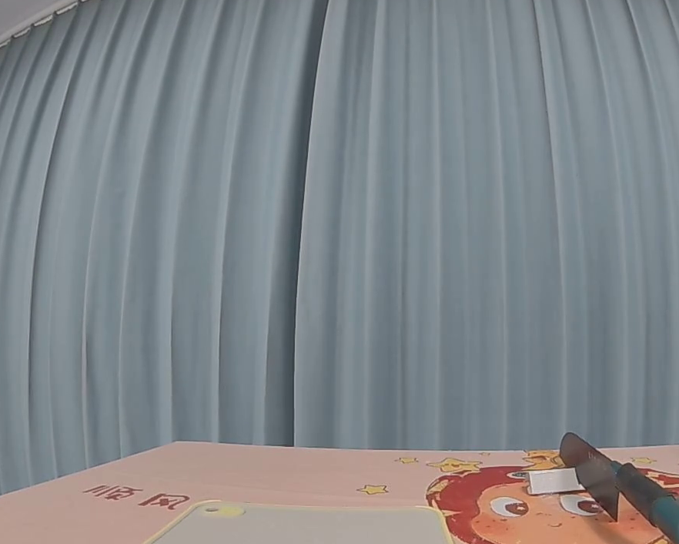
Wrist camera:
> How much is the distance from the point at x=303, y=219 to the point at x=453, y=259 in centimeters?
47.5
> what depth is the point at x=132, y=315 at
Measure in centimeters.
139.3
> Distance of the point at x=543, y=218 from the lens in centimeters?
116.3
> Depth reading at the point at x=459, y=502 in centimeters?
36.1
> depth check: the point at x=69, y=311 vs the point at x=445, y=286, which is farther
point at x=69, y=311
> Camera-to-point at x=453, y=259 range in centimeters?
118.3
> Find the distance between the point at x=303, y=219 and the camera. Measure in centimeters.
127.4
